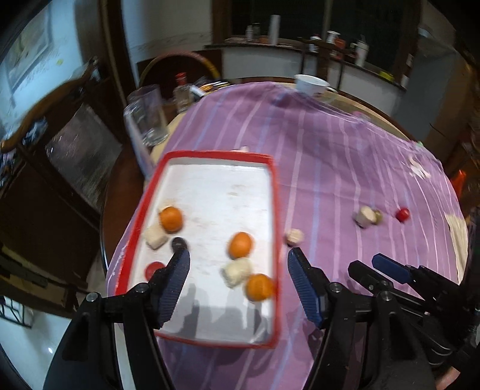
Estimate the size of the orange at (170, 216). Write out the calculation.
Actual size ≈ 3.7 cm
Edge pixels: (167, 207), (175, 232)
Size in the image = √((175 − 167)² + (232 − 207)²) = 26 px
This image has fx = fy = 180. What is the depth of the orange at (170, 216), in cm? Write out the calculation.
Distance from the camera = focal length × actual size / size in the image = 180 × 3.7 / 26 = 25.6 cm
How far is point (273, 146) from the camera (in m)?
0.369
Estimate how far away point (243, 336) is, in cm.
18.2
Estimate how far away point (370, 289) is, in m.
0.116
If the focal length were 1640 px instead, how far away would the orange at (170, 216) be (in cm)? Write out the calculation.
Distance from the camera = focal length × actual size / size in the image = 1640 × 3.7 / 26 = 233.4 cm
